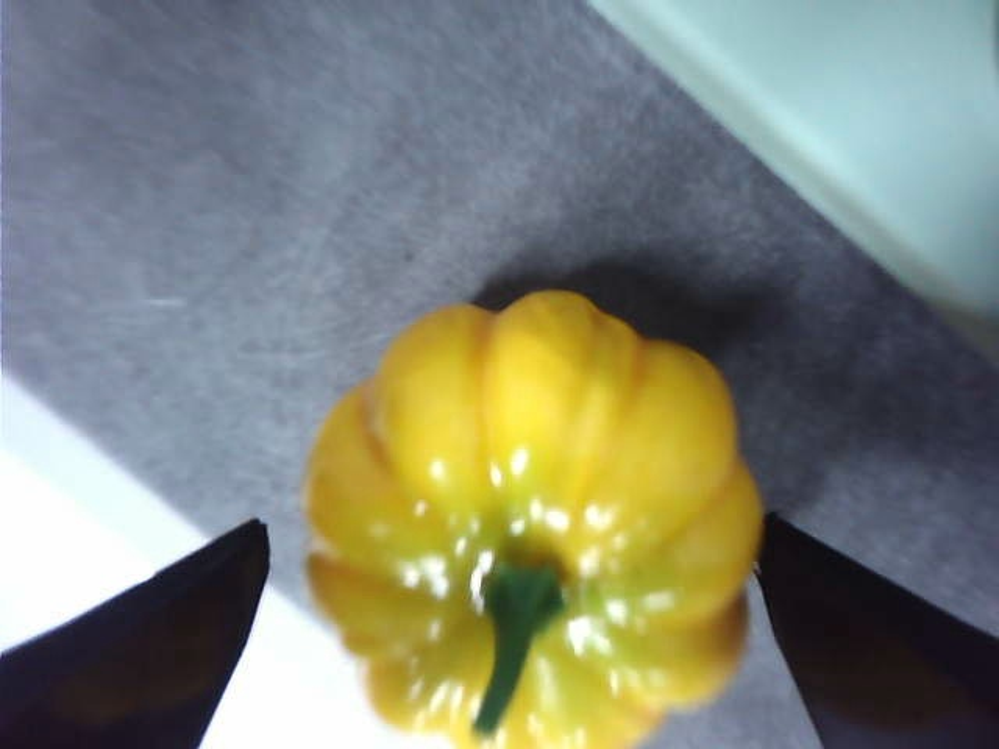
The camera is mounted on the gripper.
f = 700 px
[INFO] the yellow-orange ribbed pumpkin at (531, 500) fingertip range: 0.02 metres
